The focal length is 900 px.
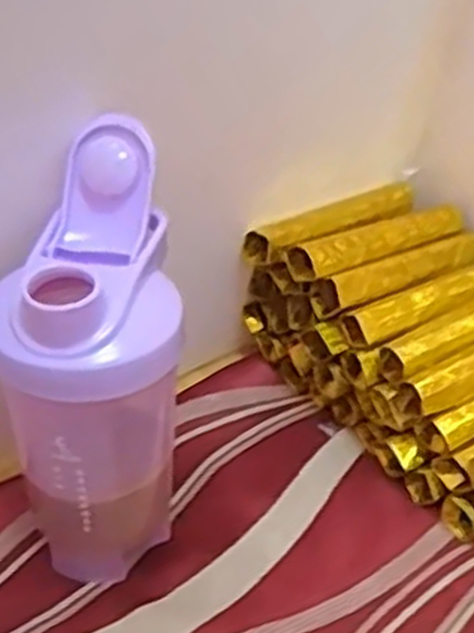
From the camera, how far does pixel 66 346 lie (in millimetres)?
358

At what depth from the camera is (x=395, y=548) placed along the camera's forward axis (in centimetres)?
47.7

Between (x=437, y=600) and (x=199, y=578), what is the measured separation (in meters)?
0.120

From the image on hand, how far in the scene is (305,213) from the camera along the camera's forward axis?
1.859 feet

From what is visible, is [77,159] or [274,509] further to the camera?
[274,509]

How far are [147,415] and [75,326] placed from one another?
0.103m

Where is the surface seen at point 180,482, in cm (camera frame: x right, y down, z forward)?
(-3.2, 9.5, 50.7)

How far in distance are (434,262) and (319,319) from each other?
86mm

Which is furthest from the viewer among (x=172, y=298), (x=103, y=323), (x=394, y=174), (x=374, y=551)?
(x=394, y=174)

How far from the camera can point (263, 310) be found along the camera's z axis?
1.881 ft

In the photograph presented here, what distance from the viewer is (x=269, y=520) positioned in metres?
0.485

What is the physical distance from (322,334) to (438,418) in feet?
0.275

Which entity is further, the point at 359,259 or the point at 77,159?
the point at 359,259

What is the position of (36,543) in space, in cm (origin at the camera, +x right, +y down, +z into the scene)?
(-10.6, 12.1, 46.4)

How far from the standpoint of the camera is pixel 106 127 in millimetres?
410

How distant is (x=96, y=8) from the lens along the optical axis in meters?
0.373

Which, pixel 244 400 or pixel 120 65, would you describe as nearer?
pixel 120 65

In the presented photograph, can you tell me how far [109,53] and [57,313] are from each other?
123mm

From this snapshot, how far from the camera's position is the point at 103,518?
1.431 ft

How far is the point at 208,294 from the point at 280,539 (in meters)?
0.161

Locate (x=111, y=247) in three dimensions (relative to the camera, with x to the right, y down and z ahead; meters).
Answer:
(-0.056, -0.030, 0.402)

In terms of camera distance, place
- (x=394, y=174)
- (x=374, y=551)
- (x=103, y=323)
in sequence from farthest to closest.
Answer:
(x=394, y=174)
(x=374, y=551)
(x=103, y=323)

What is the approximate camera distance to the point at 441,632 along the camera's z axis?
43.5 cm
